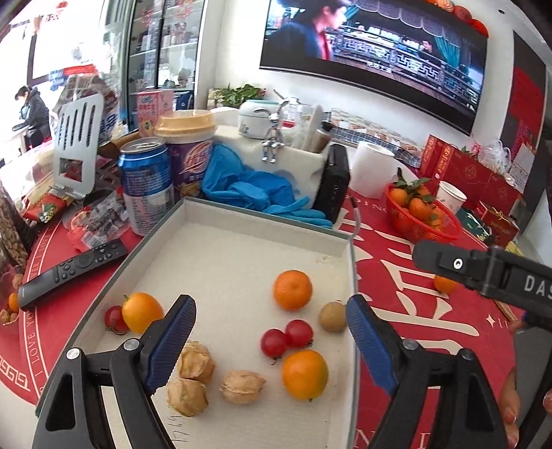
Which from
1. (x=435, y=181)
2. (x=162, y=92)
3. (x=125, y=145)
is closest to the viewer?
(x=125, y=145)

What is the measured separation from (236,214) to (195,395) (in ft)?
0.649

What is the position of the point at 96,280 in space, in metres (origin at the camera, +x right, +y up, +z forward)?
(-0.193, -0.057, 0.182)

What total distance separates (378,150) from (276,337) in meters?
0.397

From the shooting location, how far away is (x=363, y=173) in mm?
424

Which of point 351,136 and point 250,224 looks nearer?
point 250,224

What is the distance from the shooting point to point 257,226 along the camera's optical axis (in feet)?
0.876

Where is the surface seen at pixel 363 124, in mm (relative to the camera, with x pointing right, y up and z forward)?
(648, 748, 1474)

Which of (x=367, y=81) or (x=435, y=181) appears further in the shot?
(x=367, y=81)

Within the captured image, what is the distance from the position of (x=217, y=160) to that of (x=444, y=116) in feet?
6.437

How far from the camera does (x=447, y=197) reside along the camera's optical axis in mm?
376

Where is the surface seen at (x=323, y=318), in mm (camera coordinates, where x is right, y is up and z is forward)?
(41, -80, 180)

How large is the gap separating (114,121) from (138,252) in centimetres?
28.4

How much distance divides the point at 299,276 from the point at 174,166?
19.9cm

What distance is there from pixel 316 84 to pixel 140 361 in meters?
1.947

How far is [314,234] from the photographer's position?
0.258 m

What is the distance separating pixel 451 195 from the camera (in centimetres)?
36.7

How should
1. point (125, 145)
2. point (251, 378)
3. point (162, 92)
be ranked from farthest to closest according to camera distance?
point (162, 92) → point (125, 145) → point (251, 378)

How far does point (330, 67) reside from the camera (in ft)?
4.634

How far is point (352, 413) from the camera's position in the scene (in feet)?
0.339

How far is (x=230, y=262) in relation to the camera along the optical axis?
0.237 m

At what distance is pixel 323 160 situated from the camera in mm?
282

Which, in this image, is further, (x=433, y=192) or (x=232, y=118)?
(x=433, y=192)
